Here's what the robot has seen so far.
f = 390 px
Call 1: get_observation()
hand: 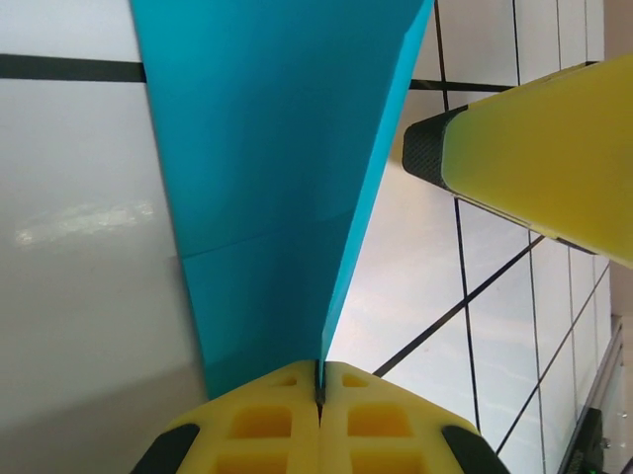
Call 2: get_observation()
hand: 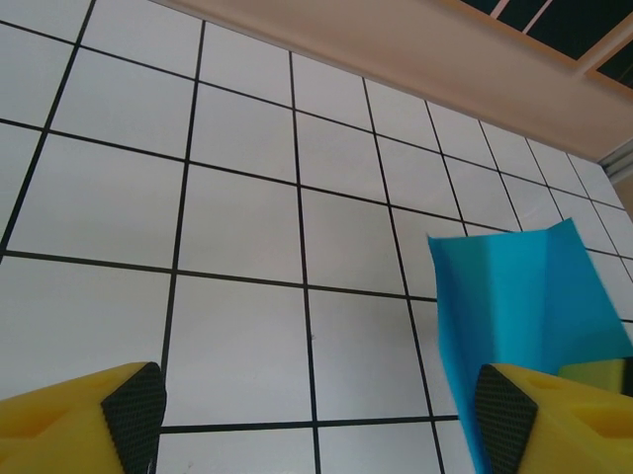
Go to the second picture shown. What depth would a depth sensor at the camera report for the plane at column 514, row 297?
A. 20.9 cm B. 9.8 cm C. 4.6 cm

A. 20.9 cm

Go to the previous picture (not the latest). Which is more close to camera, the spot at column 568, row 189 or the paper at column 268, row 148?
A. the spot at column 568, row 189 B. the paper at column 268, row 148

A. the spot at column 568, row 189

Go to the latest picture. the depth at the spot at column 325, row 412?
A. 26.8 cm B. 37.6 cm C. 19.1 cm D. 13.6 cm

A. 26.8 cm

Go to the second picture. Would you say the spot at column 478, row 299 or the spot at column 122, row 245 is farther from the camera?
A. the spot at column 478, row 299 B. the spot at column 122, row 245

B. the spot at column 122, row 245

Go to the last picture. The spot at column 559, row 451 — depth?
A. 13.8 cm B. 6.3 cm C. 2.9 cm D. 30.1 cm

B. 6.3 cm

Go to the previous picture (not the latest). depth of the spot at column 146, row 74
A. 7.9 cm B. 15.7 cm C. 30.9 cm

A. 7.9 cm

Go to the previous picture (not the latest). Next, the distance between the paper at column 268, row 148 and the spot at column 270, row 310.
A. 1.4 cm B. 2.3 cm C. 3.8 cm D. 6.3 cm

C. 3.8 cm

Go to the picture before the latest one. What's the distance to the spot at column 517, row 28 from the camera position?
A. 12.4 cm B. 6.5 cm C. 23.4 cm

C. 23.4 cm

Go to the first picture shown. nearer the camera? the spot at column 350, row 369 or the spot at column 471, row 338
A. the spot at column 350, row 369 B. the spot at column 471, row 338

A. the spot at column 350, row 369

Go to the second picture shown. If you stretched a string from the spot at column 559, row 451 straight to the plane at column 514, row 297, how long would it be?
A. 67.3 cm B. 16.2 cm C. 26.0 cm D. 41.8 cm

B. 16.2 cm

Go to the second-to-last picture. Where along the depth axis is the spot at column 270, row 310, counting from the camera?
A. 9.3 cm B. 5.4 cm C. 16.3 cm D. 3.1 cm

A. 9.3 cm

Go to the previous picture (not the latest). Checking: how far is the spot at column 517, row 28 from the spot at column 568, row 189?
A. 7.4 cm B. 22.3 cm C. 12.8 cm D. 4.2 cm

B. 22.3 cm

